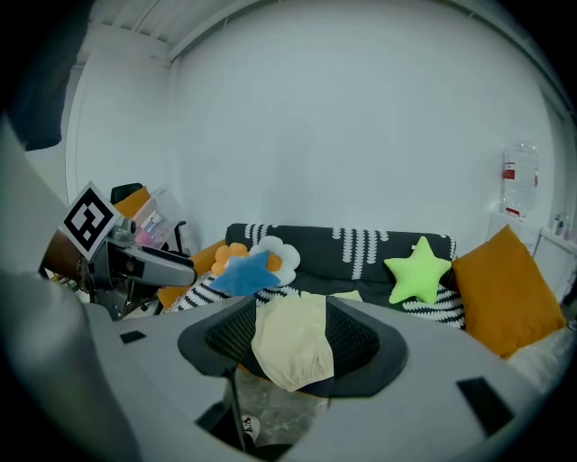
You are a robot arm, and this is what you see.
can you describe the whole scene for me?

a wide-angle view shows a dark sofa against a plain pale wall, with colorful cushions and a black and white patterned throw on it. in front of it, a pale yellow cloth lies over part of a dark gripper. there's a mechanical arm with a square marker on the left and some white furniture on the right.

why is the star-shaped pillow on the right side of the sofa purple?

it's not purple, it's bright green

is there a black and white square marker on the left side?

yes, there is

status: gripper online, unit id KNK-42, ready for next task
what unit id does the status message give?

the unit id is KNK-42.

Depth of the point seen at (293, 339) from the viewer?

40.0 centimetres

